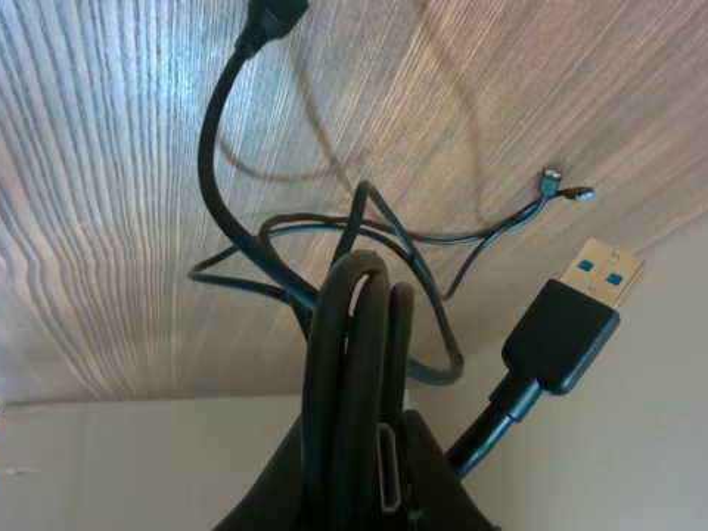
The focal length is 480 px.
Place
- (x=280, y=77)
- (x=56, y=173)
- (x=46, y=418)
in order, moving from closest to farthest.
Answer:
(x=280, y=77) → (x=56, y=173) → (x=46, y=418)

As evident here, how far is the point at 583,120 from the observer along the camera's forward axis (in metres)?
0.336

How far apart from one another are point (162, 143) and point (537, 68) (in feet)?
0.792

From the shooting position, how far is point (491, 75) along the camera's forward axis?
11.45 inches

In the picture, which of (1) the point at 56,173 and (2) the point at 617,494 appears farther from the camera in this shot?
(2) the point at 617,494

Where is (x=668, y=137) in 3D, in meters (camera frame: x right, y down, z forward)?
(0.244, -0.099, 0.364)

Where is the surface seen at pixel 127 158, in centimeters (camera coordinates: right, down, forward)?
(-15.1, -7.2, 32.1)

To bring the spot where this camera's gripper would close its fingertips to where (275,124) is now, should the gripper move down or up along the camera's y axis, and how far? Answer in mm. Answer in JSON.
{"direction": "up", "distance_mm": 124}

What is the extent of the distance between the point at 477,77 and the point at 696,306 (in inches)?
14.79

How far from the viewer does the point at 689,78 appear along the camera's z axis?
310mm

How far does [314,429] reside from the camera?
7.1 cm

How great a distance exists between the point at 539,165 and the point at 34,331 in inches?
22.62

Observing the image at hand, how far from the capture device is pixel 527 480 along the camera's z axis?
71.3 centimetres

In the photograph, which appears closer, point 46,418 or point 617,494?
point 617,494

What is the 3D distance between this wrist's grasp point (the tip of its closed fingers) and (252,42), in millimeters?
225

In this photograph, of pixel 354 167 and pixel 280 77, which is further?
pixel 354 167

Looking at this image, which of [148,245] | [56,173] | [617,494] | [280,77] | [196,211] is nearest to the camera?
[280,77]

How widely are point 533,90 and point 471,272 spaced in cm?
27.0

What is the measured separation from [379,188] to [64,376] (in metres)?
0.618

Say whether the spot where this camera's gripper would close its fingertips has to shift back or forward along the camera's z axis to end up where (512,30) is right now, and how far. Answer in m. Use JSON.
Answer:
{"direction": "forward", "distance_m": 0.168}

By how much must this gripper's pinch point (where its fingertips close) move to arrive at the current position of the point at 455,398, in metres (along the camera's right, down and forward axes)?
(0.193, 0.221, 0.814)

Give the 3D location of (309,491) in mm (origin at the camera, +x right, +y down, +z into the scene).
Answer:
(-6, 31, 65)

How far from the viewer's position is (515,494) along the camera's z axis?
737 millimetres

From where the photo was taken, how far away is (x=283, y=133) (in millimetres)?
316

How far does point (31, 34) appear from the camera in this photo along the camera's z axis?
9.29 inches

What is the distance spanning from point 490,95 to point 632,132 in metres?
0.130

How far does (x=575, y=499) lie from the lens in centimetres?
62.3
